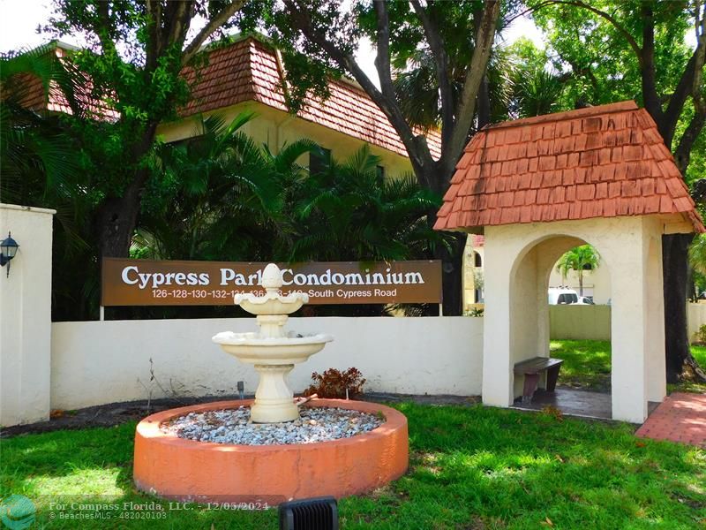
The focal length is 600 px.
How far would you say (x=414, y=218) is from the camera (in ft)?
38.8

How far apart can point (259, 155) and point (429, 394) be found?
5256 millimetres

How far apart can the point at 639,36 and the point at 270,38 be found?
783 cm

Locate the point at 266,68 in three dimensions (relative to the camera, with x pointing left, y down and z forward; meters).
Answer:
(2.02, -4.55, 13.96)

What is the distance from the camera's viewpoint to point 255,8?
11906 mm

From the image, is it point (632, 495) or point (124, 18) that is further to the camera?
point (124, 18)

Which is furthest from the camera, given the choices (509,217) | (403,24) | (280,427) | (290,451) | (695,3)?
(403,24)

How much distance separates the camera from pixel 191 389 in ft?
32.4

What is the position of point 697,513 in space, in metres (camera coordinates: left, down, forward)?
(-2.91, 2.09, 5.07)

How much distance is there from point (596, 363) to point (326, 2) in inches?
398

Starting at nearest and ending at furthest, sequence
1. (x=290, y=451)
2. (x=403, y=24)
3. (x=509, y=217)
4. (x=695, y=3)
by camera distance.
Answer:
(x=290, y=451), (x=509, y=217), (x=695, y=3), (x=403, y=24)

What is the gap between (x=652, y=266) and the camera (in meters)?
9.77

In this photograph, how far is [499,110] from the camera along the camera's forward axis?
14.6 meters

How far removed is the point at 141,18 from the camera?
9203 mm

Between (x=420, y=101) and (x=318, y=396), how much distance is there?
810cm

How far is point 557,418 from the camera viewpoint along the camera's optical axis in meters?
8.21

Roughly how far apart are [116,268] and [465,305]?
1561 centimetres

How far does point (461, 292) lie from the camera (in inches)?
492

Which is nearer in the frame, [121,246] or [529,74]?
[121,246]

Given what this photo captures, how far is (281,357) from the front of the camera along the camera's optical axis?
6.01 meters

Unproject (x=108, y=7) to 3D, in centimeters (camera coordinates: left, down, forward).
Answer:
(396, -417, 977)

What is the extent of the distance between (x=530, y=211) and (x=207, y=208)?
5.88 metres
